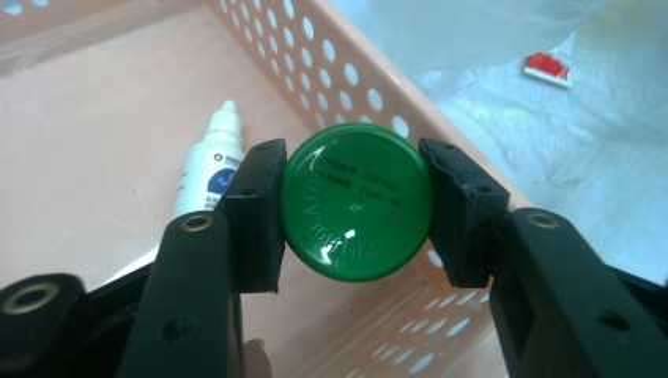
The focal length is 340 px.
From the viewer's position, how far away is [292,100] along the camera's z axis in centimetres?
19.8

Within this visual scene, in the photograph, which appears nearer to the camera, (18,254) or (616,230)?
(18,254)

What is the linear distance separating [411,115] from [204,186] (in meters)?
0.094

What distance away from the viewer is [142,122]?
0.197 metres

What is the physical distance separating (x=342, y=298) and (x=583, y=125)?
191mm

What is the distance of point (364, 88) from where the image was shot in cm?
13.3

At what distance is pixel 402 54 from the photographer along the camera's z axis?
23.3 cm

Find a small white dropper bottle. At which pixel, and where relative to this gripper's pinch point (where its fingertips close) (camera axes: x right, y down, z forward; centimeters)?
[213,167], offset (-6.0, -0.5, 4.9)

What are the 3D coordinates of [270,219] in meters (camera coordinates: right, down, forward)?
(-0.014, 0.007, 0.075)

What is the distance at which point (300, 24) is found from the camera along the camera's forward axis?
0.148 metres

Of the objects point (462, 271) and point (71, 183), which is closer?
point (462, 271)

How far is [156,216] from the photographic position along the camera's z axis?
0.175 meters

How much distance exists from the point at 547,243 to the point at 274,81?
176mm

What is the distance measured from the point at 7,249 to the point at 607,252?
0.307 m

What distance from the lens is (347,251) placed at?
7.9 cm

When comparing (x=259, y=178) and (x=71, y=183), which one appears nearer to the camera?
(x=259, y=178)

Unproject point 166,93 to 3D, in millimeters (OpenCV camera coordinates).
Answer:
(-102, -58, 206)

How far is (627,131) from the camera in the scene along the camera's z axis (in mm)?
220

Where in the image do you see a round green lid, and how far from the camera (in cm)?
[358, 203], 8.0 cm
